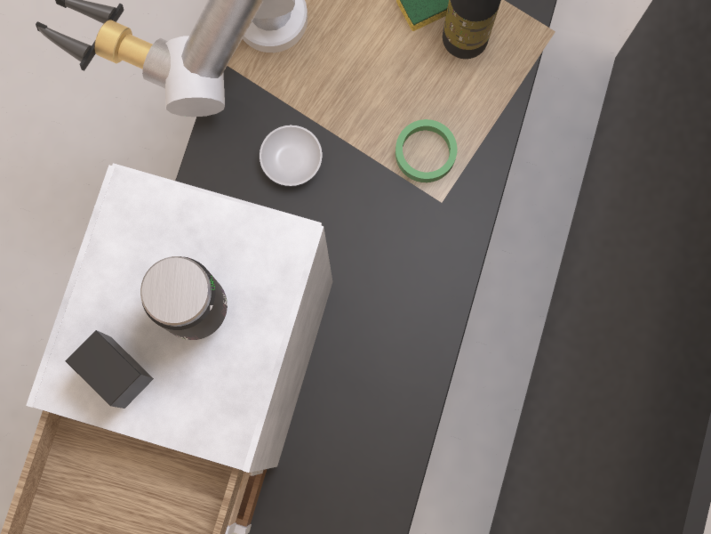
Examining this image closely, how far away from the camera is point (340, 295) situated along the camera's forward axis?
1.620 m

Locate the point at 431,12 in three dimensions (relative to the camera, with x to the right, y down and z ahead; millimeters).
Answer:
(123, -409, 1666)

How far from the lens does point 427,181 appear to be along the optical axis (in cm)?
164.1

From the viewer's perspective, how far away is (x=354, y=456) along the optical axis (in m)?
1.577

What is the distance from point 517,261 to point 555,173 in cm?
23.1

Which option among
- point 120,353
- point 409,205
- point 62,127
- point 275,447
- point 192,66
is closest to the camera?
point 120,353

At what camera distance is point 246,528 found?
148.5cm

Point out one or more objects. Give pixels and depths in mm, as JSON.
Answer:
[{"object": "jar", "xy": [183, 297], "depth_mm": 1080}]

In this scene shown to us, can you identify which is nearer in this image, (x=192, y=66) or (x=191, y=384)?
(x=191, y=384)

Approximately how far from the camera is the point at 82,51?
1.576m

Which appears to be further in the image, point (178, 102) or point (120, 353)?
point (178, 102)

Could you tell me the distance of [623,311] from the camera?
1586 mm

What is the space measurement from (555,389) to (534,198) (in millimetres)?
607

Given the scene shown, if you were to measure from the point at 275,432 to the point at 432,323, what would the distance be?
35.2 cm

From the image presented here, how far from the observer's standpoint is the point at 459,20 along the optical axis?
5.089 ft

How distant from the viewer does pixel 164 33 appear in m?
2.520

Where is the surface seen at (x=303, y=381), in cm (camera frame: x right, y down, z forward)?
(-8.0, 17.7, 159.7)

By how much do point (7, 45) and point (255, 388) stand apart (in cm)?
166.1
